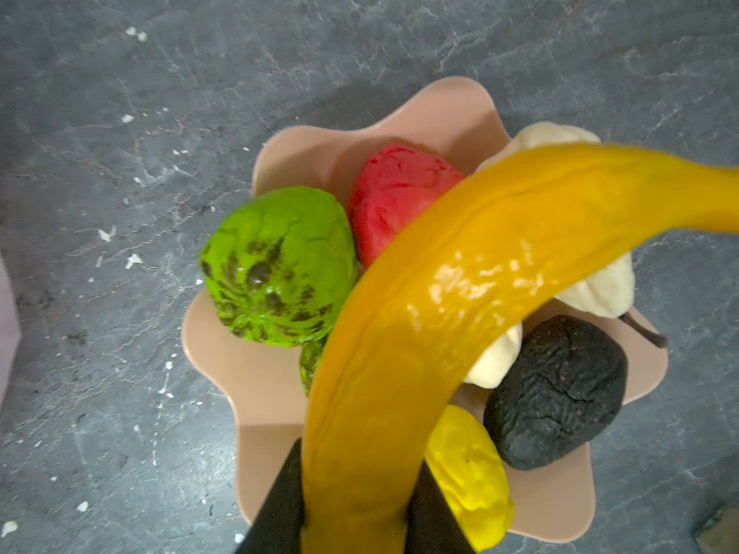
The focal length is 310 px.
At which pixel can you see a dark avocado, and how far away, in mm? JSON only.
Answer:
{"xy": [558, 393], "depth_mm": 162}

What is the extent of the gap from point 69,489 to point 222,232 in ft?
0.791

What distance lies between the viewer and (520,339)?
17.4 centimetres

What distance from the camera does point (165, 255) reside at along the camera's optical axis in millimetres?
213

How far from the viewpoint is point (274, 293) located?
0.114 metres

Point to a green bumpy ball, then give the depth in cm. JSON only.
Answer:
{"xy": [280, 268], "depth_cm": 11.2}

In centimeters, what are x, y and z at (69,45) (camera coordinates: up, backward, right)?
(14.7, -20.1, -20.2)

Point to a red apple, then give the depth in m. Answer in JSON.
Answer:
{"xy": [395, 192], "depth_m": 0.138}

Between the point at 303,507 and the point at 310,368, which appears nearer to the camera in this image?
the point at 303,507

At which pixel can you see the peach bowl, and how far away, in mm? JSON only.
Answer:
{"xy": [270, 383], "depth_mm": 187}

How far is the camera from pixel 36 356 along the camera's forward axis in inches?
8.15

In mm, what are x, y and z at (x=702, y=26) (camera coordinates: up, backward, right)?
(176, -245, 249)

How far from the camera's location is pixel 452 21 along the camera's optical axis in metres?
0.226

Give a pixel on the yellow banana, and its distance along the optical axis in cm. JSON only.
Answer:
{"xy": [487, 259], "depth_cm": 5.5}

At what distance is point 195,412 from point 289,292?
0.543ft

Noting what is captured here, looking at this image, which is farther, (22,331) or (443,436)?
(22,331)

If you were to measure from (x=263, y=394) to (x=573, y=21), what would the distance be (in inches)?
12.86

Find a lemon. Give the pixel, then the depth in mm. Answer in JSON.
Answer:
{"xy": [471, 474], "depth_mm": 156}

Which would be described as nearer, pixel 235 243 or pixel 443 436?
pixel 235 243

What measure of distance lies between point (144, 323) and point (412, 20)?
0.277 metres

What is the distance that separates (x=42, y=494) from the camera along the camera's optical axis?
21.2cm

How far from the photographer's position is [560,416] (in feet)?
0.531

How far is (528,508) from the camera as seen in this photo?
0.186m
